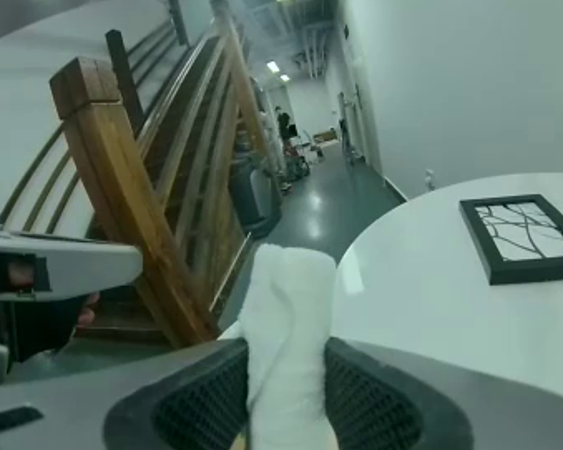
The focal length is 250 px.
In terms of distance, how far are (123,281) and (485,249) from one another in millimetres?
302

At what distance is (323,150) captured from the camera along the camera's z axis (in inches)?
162.21

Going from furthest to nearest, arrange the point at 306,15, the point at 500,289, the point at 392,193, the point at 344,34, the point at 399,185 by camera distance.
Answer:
the point at 306,15
the point at 344,34
the point at 392,193
the point at 399,185
the point at 500,289

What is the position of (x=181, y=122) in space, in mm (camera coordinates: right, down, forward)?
(-529, -542, 1221)

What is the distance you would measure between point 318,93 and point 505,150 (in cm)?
385.3

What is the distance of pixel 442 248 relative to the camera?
23.8cm

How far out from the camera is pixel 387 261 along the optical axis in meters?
0.25

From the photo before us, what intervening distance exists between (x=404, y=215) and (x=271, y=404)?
30.8 centimetres

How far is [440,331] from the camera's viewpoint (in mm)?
157

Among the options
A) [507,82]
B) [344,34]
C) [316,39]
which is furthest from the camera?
[316,39]

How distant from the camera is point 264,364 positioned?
3.68 inches

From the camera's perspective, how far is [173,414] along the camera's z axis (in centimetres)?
5.9

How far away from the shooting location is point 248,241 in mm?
2017

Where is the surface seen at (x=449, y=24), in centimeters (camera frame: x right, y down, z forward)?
(62.1, -74.9, 66.8)

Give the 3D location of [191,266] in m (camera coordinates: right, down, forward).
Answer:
(-0.463, 0.215, 1.251)

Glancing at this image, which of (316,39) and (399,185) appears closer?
(399,185)

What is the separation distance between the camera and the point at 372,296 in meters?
0.21

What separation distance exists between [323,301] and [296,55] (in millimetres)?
4586

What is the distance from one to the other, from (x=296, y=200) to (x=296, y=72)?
2487 mm

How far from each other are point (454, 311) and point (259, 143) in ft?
8.38

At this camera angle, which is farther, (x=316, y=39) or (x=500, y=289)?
(x=316, y=39)

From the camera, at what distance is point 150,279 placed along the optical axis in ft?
2.68
